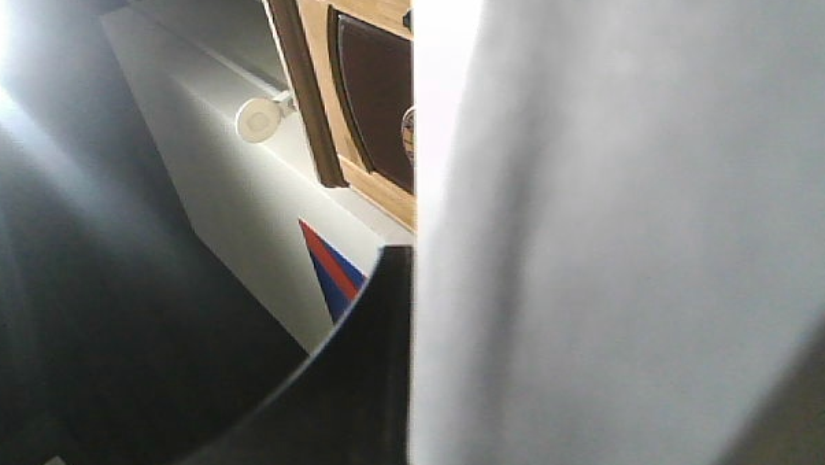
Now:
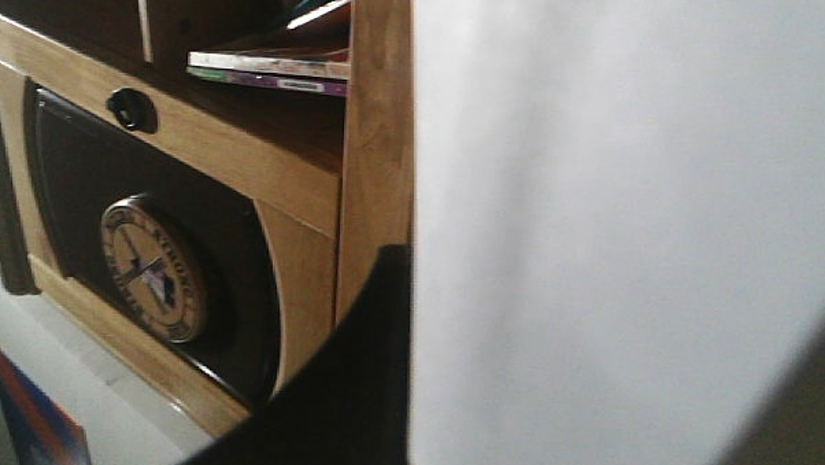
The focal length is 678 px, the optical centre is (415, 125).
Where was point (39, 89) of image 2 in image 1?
[339, 15]
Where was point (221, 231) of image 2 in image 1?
hidden
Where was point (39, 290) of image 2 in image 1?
[347, 183]
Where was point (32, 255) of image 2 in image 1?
[340, 155]
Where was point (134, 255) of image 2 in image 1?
hidden
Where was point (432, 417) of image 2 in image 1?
moved
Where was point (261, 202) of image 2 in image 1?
hidden
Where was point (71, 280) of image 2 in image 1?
[375, 173]
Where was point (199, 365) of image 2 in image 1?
hidden
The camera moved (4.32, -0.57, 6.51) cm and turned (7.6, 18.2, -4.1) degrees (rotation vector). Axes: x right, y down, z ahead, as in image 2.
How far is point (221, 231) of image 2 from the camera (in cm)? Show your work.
Match in image 1: hidden, so can't triangulate
Depth ≈ 57.4 cm
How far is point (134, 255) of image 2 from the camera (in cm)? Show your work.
Match in image 1: hidden, so can't triangulate
Depth ≈ 66.5 cm
